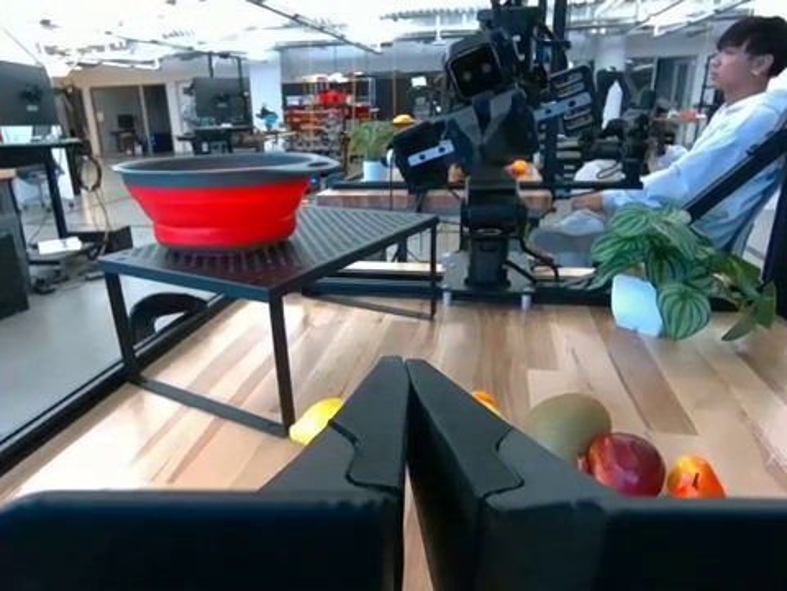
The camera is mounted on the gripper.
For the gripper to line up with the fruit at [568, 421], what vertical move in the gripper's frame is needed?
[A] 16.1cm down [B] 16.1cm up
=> A
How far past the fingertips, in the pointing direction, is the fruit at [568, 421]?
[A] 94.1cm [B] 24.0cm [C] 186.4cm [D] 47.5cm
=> B
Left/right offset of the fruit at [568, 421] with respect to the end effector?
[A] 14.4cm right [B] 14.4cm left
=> A
